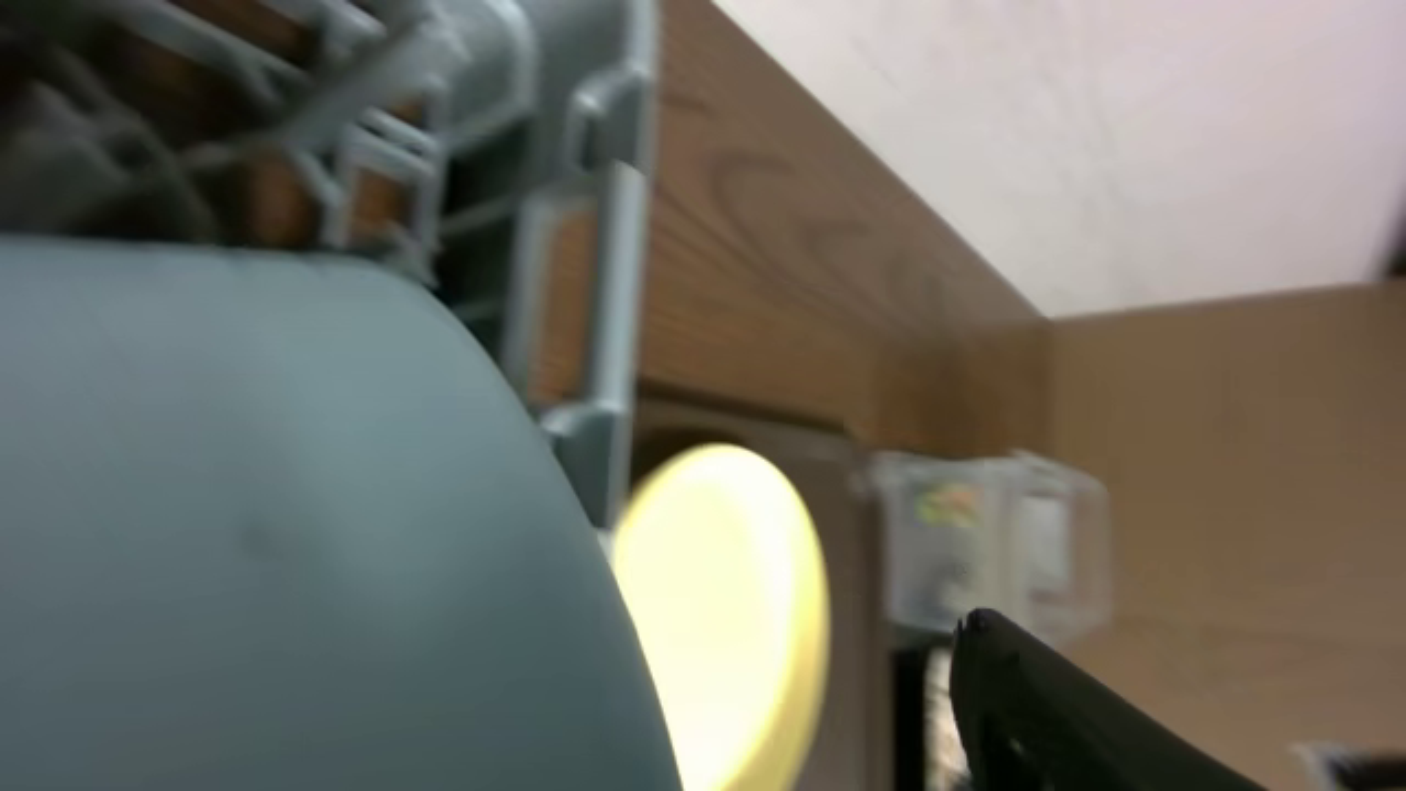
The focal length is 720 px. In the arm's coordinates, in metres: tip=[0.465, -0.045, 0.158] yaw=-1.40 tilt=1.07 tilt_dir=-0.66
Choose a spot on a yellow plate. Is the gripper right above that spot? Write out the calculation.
Yellow plate: at (715, 556)
Where the gripper would land: (212, 581)
Gap right in the image ~ 0.224 m
Gap up in the image ~ 0.002 m
Image right, in the arm's axes = (cos(yaw), sin(yaw)) = (cos(-1.40), sin(-1.40)) = (0.170, -0.985)
Image up, in the arm's axes = (-sin(yaw), cos(yaw)) = (0.985, 0.170)
Move = gap right * image right + gap up * image up = 0.224 * (0.170, -0.985) + 0.002 * (0.985, 0.170) = (0.040, -0.220) m
Goal = tip + move = (0.465, -0.045) + (0.040, -0.220) = (0.505, -0.265) m
Length of the move = sqrt(0.040**2 + (-0.220)**2) = 0.224 m
Lined up (within 0.02 m)? 0.224 >= 0.02, so no
